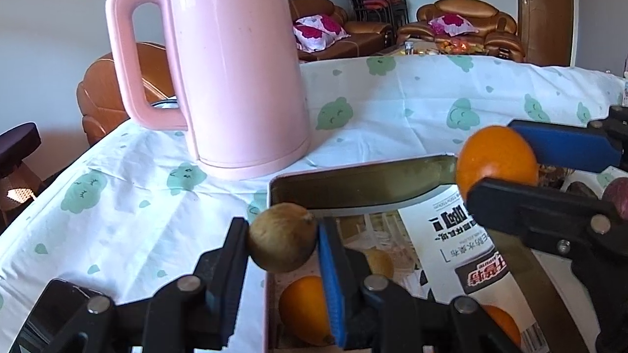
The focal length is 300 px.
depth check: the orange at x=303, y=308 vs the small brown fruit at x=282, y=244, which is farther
The orange.

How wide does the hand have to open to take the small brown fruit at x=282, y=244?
2.5 cm.

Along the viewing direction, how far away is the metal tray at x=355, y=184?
22.2 cm.

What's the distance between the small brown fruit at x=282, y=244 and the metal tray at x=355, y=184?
13.2 cm.

